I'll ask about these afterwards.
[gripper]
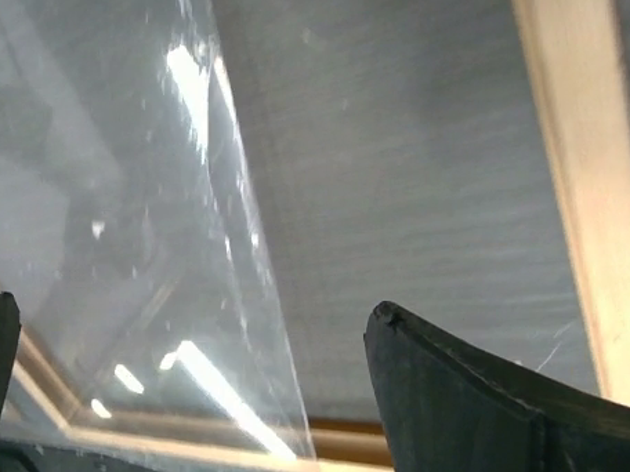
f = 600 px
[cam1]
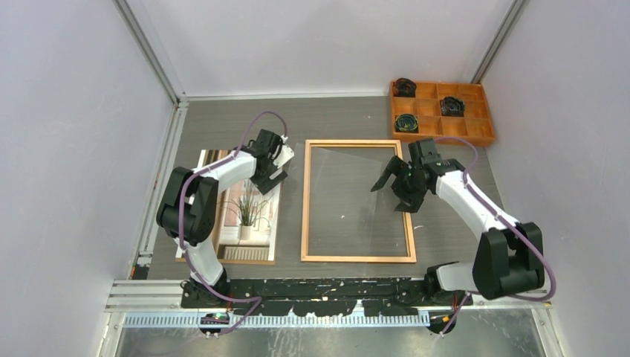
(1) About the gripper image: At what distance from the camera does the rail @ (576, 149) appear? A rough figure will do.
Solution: 7 inches
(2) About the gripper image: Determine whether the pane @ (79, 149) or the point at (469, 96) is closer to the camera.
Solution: The point at (469, 96)
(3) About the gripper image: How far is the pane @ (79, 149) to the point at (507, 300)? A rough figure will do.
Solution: 7 inches
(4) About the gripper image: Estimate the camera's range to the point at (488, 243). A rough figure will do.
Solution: 8 inches
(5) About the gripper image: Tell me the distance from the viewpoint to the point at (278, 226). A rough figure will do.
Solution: 9 inches
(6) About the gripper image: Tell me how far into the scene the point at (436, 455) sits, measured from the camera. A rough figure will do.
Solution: 4 inches
